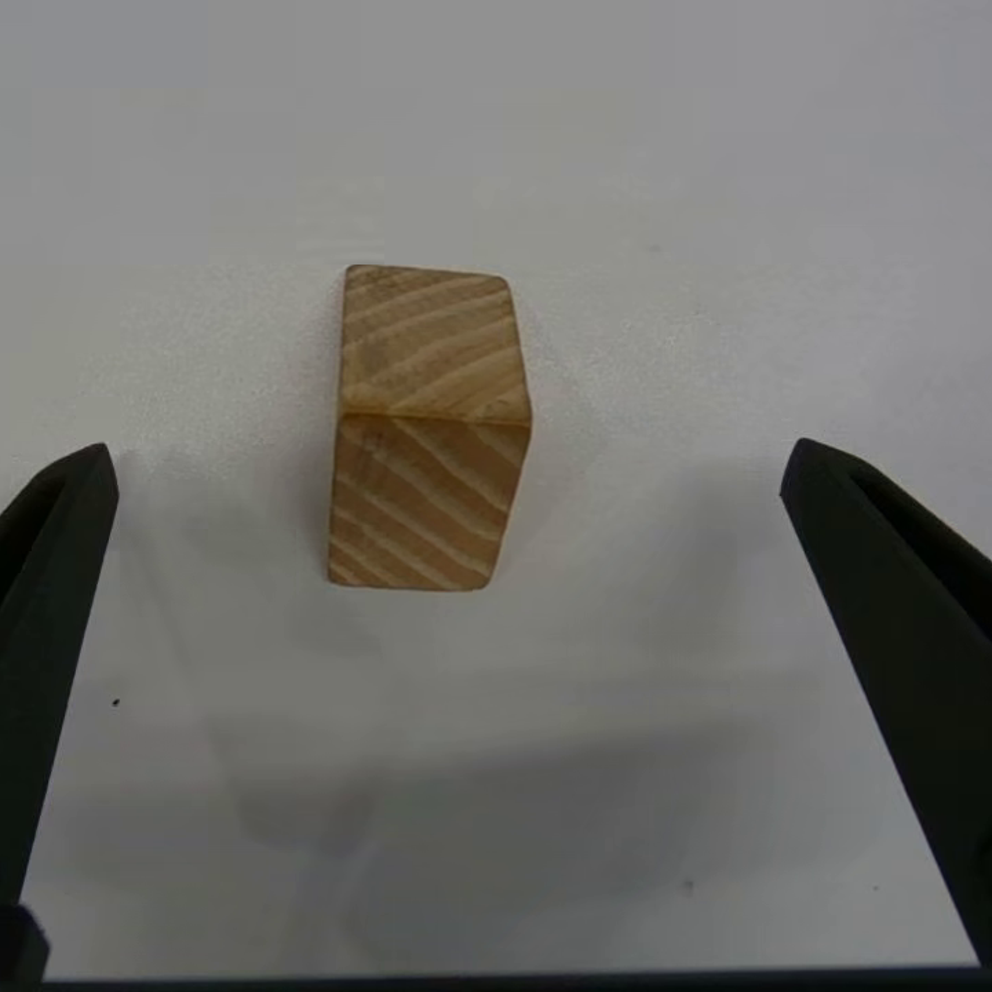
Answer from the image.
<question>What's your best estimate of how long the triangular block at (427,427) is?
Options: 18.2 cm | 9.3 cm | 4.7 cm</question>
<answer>4.7 cm</answer>
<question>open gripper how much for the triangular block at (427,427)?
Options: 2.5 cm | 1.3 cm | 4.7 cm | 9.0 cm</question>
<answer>2.5 cm</answer>
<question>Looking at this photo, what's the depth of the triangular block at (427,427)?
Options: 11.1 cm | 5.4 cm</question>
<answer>11.1 cm</answer>
